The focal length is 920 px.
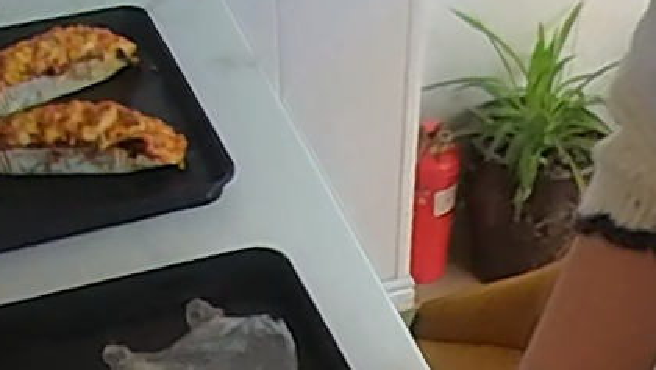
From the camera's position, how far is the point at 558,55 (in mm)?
1681

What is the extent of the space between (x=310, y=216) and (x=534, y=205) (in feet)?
2.942

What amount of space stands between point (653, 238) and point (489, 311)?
27.90 inches

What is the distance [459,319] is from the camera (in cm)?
103.3

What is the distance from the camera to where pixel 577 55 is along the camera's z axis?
1.697m

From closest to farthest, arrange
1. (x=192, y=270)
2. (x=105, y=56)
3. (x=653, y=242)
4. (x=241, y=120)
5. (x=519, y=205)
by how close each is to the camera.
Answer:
(x=653, y=242) < (x=192, y=270) < (x=105, y=56) < (x=241, y=120) < (x=519, y=205)

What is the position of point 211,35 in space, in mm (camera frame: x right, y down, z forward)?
(-134, -172, 1054)

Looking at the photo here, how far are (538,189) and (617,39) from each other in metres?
0.345

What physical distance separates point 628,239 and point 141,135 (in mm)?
577

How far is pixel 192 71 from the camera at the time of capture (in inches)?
42.11

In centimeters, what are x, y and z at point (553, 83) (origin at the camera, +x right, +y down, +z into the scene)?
(39.7, -17.9, 166.7)

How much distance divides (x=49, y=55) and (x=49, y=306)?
1.257 feet

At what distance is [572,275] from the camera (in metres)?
0.365

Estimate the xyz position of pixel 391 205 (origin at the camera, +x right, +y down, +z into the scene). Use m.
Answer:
(0.111, 0.036, 1.642)

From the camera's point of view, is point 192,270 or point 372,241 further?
point 372,241

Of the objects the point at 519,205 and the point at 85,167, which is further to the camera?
the point at 519,205

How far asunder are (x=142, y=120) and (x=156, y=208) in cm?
9.5

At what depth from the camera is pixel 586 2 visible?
5.623ft

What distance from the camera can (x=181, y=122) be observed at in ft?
3.630

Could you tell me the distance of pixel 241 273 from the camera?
713 mm

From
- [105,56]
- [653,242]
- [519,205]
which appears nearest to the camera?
[653,242]

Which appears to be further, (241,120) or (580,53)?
(580,53)

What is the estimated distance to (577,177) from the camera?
1.618 m
